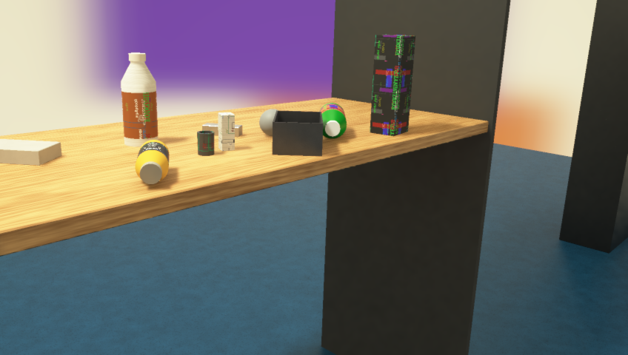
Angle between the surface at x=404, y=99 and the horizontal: 90°
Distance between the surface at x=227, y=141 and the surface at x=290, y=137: 11.9 centimeters
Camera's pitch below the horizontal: 16°
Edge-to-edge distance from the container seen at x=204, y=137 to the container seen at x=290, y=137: 10.3 centimeters
